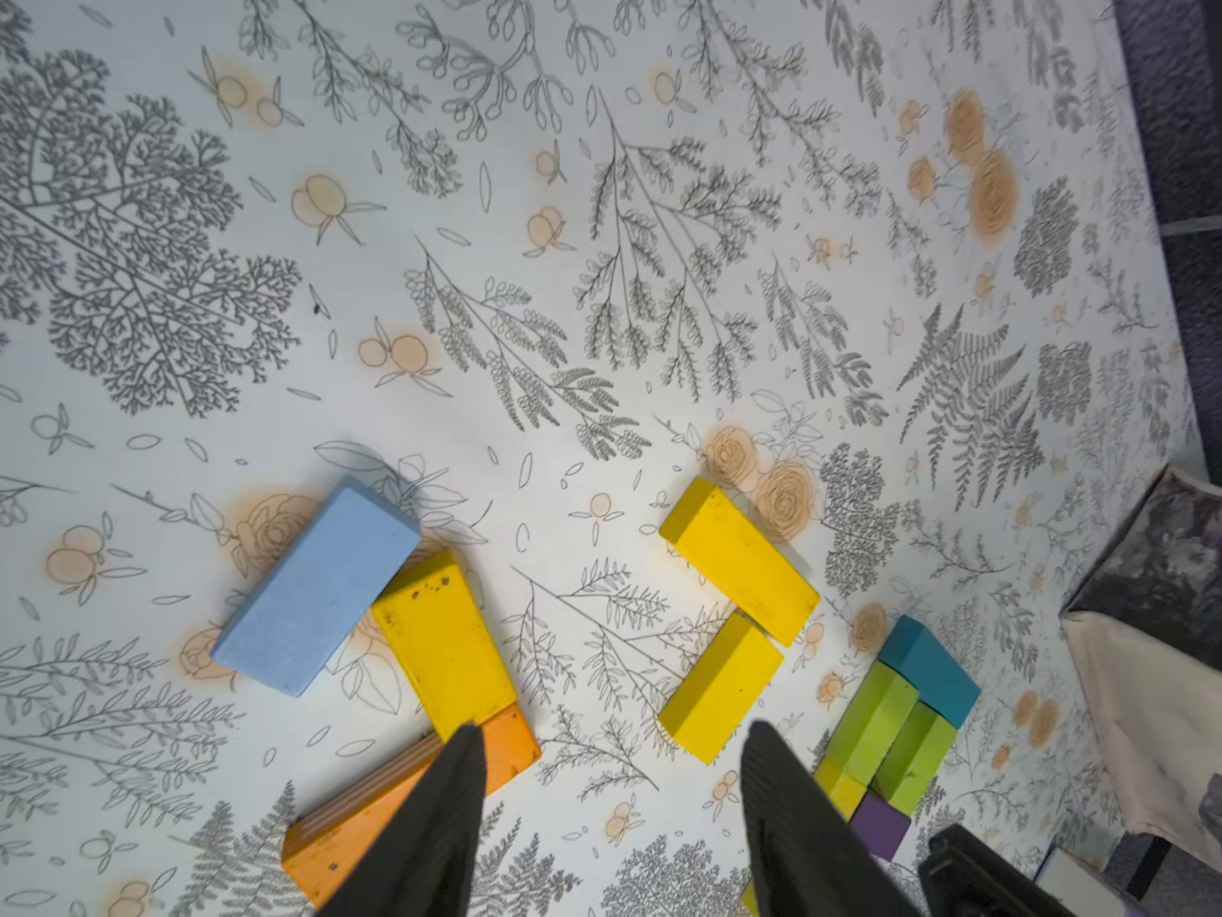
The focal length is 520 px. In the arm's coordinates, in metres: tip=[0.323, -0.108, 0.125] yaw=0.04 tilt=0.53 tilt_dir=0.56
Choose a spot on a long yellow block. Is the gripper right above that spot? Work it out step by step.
Long yellow block: at (427, 613)
Where the gripper would land: (471, 542)
Error right in the image ~ -0.019 m
Error up in the image ~ -0.016 m
Image right, in the arm's axes = (cos(yaw), sin(yaw)) = (cos(0.04), sin(0.04)) = (0.999, 0.040)
Image up, in the arm's axes = (-sin(yaw), cos(yaw)) = (-0.040, 0.999)
Move = error right * image right + error up * image up = -0.019 * (0.999, 0.040) + (-0.016) * (-0.040, 0.999) = (-0.018, -0.017) m
New position = tip + move = (0.323, -0.108) + (-0.018, -0.017) = (0.305, -0.125) m
Distance to move = sqrt((-0.018)**2 + (-0.017)**2) = 0.025 m
Lined up (within 0.02 m)? 0.025 >= 0.02, so no
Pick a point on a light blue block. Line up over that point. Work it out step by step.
Light blue block: at (300, 613)
Where the gripper would land: (471, 542)
Error right in the image ~ -0.054 m
Error up in the image ~ -0.008 m
Image right, in the arm's axes = (cos(yaw), sin(yaw)) = (cos(0.04), sin(0.04)) = (0.999, 0.040)
Image up, in the arm's axes = (-sin(yaw), cos(yaw)) = (-0.040, 0.999)
Move = error right * image right + error up * image up = -0.054 * (0.999, 0.040) + (-0.008) * (-0.040, 0.999) = (-0.054, -0.010) m
New position = tip + move = (0.323, -0.108) + (-0.054, -0.010) = (0.269, -0.118) m
Distance to move = sqrt((-0.054)**2 + (-0.010)**2) = 0.055 m
Lined up already (within 0.02 m)? 0.055 >= 0.02, so no
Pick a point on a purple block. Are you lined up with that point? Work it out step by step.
Purple block: at (880, 823)
Where the gripper would land: (471, 542)
Error right in the image ~ 0.228 m
Error up in the image ~ -0.201 m
Image right, in the arm's axes = (cos(yaw), sin(yaw)) = (cos(0.04), sin(0.04)) = (0.999, 0.040)
Image up, in the arm's axes = (-sin(yaw), cos(yaw)) = (-0.040, 0.999)
Move = error right * image right + error up * image up = 0.228 * (0.999, 0.040) + (-0.201) * (-0.040, 0.999) = (0.236, -0.192) m
New position = tip + move = (0.323, -0.108) + (0.236, -0.192) = (0.559, -0.300) m
Distance to move = sqrt(0.236**2 + (-0.192)**2) = 0.304 m
Lined up (within 0.02 m)? 0.304 >= 0.02, so no
